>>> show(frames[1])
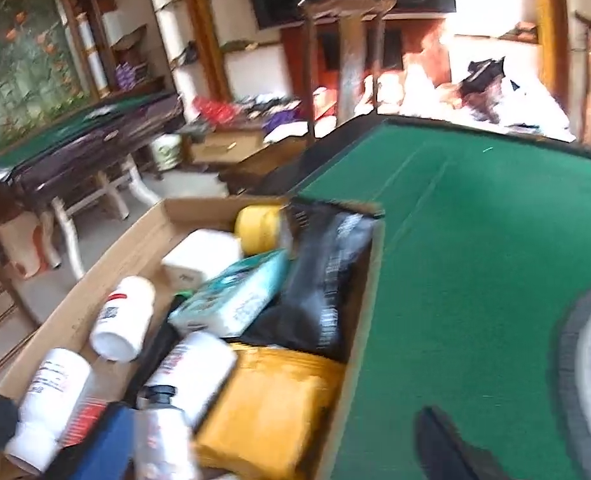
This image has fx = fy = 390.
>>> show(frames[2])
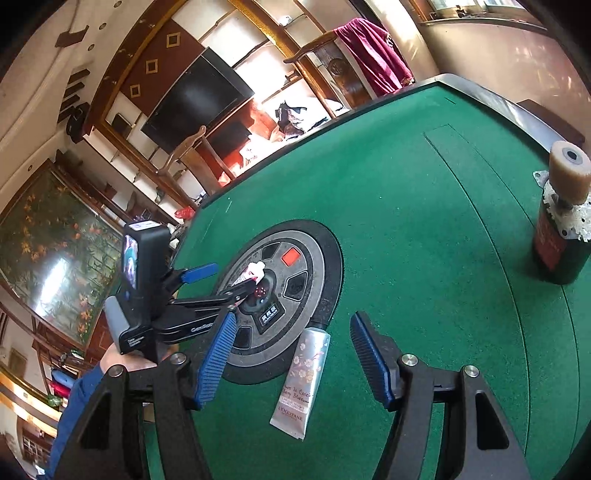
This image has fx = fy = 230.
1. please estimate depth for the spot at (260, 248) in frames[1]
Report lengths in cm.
30 cm
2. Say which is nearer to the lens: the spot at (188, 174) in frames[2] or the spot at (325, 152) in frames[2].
the spot at (325, 152) in frames[2]
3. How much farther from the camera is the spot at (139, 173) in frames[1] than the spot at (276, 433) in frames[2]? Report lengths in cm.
261 cm
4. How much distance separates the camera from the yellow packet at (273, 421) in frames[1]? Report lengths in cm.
16 cm
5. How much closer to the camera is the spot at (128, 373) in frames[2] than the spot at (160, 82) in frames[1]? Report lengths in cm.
287 cm
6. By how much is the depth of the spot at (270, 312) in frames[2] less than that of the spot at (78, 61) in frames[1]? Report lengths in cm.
230 cm
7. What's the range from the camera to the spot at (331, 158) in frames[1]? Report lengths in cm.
49 cm
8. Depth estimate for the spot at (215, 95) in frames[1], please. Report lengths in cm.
270 cm
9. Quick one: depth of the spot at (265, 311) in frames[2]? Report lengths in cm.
25 cm
